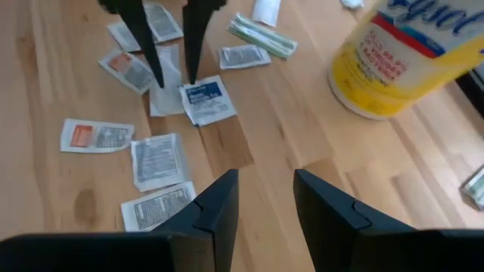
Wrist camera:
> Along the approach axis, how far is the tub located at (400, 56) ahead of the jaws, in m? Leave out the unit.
0.124
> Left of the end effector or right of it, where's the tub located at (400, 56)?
right
